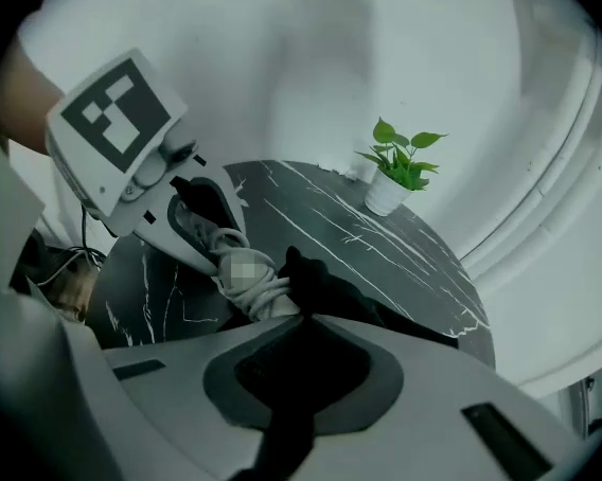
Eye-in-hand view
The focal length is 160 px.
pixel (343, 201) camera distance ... 37.7 centimeters
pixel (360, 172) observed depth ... 51.4 centimeters
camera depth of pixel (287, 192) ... 33.8 centimeters
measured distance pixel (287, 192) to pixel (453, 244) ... 73.3 centimeters
